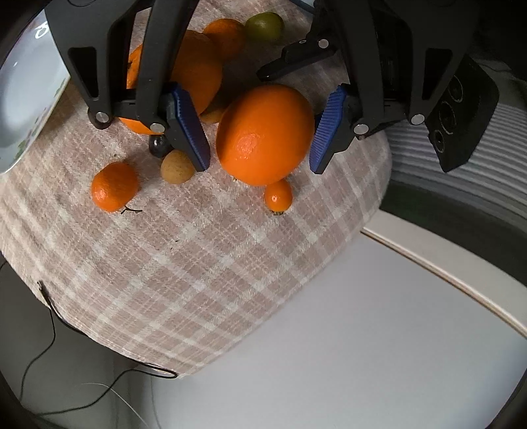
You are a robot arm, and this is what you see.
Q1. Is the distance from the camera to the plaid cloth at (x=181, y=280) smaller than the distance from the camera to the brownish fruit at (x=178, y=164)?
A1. No.

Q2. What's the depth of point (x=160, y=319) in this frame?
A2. Depth: 18.4 cm.

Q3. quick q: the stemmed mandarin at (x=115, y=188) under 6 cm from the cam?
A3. No.

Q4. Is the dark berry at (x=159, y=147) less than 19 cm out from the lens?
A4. Yes.

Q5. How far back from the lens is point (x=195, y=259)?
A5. It's about 18.0 cm away.

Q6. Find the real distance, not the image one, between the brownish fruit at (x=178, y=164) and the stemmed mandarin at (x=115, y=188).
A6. roughly 5.0 cm

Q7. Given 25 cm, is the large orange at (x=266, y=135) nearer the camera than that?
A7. Yes.

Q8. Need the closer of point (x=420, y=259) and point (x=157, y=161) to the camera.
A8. The nearer one is point (x=157, y=161).

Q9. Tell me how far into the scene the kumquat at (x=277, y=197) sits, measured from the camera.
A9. Maybe 17.0 cm.

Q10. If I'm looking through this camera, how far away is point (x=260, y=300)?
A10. It's roughly 22.1 cm from the lens.

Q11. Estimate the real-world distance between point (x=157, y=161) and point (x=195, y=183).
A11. I'd say 3.8 cm.

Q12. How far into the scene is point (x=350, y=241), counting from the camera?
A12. Around 25.6 cm.

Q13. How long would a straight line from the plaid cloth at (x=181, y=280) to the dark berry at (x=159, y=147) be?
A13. They're about 12.3 cm apart.

